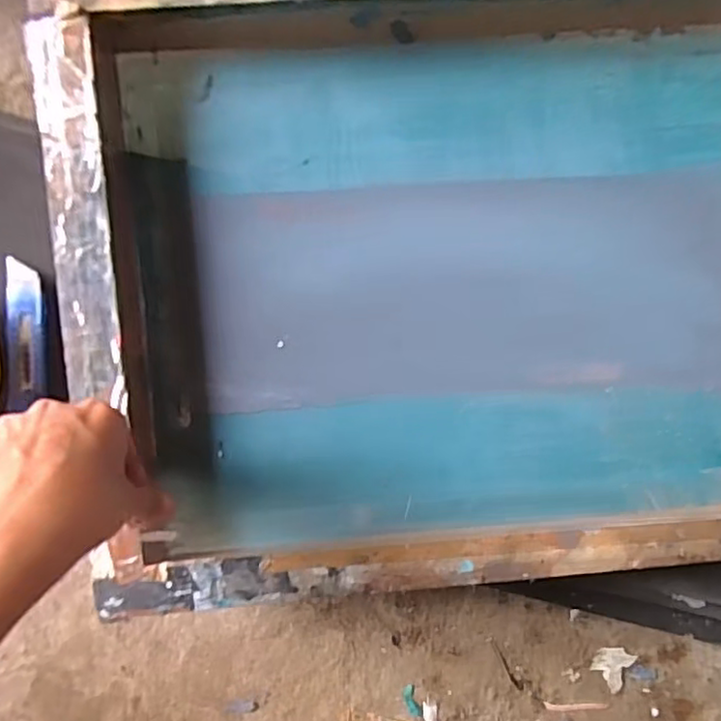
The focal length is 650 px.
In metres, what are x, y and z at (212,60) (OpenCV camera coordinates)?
(-0.083, -0.168, 0.446)

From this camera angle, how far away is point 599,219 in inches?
16.28

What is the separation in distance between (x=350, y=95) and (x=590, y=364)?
22.1 cm

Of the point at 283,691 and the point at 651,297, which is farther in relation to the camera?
the point at 283,691

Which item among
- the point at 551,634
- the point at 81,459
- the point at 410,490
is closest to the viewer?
the point at 81,459

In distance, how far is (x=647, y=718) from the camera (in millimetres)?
432

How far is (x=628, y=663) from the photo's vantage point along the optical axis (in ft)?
1.434

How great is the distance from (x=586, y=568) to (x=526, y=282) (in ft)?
0.601

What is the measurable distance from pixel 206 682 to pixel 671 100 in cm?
50.4

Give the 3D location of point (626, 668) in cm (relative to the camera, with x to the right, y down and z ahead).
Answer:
(20.6, 23.7, 43.9)

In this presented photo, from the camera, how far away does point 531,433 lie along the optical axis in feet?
1.337

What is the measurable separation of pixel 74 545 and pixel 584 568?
273mm

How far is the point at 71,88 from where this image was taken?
40.6 centimetres

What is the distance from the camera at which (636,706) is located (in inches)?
17.09

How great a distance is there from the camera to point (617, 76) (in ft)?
1.409

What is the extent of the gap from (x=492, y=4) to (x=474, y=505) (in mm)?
286

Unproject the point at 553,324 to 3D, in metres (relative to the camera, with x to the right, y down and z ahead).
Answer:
(0.125, -0.018, 0.416)

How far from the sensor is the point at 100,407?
0.319m

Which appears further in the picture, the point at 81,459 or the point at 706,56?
the point at 706,56

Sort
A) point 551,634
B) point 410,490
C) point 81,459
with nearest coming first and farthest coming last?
point 81,459 → point 410,490 → point 551,634

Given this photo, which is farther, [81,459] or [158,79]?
[158,79]

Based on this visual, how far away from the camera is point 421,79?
439 millimetres

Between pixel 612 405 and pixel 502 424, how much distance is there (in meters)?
0.072
